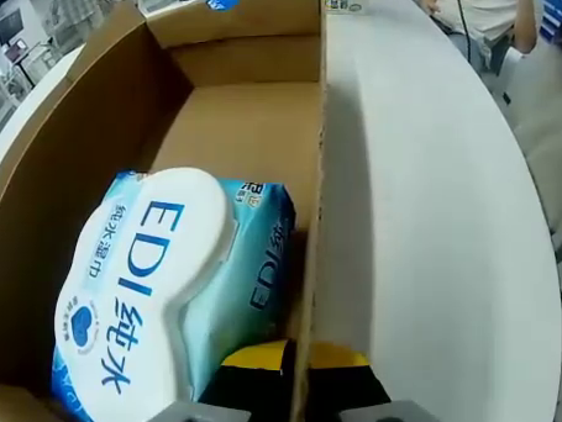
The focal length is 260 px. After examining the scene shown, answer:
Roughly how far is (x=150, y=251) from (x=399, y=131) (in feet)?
0.599

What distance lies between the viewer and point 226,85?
226mm

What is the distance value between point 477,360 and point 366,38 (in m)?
0.344

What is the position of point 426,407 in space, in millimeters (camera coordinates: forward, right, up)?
(90, 75, -101)

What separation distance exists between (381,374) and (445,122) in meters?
0.198

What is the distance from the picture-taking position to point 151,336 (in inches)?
2.71

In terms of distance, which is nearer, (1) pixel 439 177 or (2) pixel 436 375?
(2) pixel 436 375

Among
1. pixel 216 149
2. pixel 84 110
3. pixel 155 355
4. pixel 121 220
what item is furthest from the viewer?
pixel 216 149

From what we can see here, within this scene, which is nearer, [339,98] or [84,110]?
[84,110]

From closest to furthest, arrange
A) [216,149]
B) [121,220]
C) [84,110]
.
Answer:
[121,220] → [84,110] → [216,149]

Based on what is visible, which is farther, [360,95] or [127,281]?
[360,95]

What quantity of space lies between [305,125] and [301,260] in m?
0.104

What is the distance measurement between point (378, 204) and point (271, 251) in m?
0.081

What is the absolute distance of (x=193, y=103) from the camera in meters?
0.219

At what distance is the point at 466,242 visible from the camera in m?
0.132

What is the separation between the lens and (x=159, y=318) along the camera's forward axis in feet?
0.235

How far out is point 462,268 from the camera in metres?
0.124

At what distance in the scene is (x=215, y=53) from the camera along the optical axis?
0.194 metres

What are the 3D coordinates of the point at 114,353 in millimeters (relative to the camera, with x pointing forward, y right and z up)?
(66, -58, -48)

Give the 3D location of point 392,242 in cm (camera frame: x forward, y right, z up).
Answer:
(13.8, 6.3, -1.7)

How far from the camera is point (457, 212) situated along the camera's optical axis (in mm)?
142

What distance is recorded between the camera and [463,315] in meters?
0.111

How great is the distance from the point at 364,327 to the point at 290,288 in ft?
0.143
